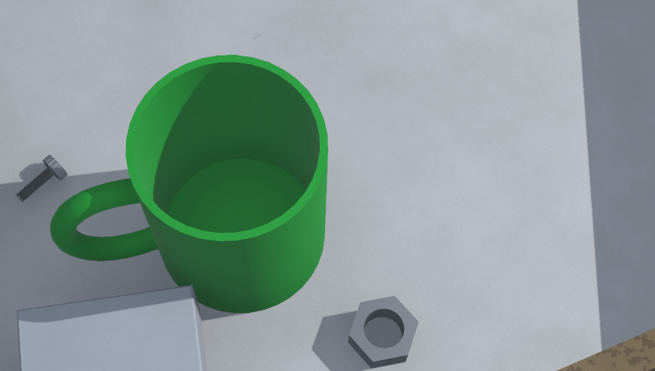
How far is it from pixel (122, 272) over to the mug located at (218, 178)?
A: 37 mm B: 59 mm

B

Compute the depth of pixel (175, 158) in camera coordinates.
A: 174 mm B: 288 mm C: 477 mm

C

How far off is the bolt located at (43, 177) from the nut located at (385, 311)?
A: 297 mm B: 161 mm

B

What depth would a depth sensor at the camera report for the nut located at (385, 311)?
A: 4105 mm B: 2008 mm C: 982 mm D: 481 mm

D

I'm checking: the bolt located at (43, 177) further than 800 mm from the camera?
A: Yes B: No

B

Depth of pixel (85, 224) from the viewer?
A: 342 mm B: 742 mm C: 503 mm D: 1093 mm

C

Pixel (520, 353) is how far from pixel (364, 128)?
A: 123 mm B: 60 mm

A

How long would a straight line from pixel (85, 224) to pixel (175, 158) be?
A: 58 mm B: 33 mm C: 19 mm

A

